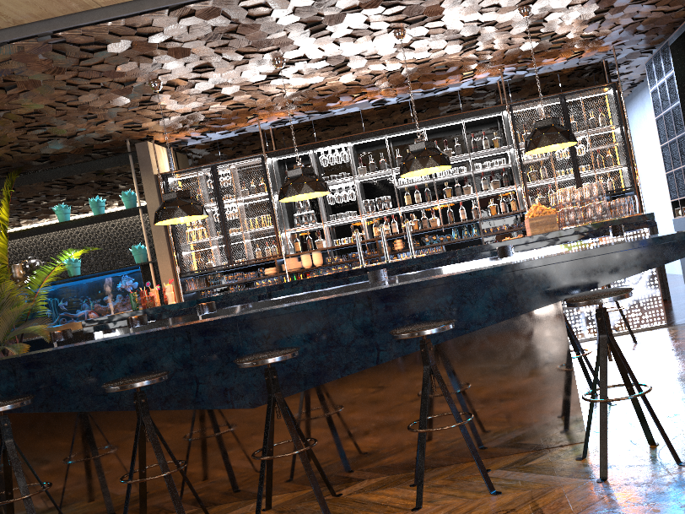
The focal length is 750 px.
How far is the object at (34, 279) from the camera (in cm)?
1123.8
